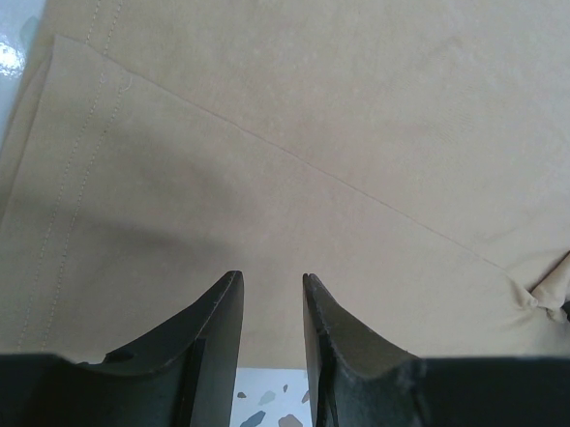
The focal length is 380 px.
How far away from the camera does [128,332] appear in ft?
0.555

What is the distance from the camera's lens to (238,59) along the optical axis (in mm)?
171

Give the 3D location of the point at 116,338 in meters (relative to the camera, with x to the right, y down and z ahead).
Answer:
(-0.075, 0.056, 0.167)

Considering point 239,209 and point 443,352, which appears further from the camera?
point 443,352

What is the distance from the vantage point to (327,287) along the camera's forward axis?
0.741ft

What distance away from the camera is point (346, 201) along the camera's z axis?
0.722 ft

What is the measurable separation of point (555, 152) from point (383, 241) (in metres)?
0.217

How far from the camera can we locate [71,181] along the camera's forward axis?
0.147 meters

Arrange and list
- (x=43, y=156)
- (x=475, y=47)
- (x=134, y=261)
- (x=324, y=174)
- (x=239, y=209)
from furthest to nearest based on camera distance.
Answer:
(x=475, y=47), (x=324, y=174), (x=239, y=209), (x=134, y=261), (x=43, y=156)

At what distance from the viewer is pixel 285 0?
177mm

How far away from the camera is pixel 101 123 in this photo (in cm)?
14.8

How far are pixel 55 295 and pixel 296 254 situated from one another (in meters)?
0.115

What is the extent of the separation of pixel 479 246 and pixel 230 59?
0.245 metres

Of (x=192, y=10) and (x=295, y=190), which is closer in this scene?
(x=192, y=10)

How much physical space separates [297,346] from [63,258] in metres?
0.135

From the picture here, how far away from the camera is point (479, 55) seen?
0.255 metres

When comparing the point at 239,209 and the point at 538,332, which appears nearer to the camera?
the point at 239,209

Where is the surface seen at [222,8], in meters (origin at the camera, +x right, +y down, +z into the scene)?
(-0.027, -0.089, 0.163)

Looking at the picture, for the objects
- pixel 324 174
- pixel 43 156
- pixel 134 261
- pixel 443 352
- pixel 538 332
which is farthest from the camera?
pixel 538 332

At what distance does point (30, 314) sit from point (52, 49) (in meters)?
0.101

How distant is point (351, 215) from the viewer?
8.82 inches

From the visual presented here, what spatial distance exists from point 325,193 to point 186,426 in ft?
0.518

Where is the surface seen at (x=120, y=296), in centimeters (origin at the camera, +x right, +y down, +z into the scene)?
(-7.2, 3.6, 16.5)
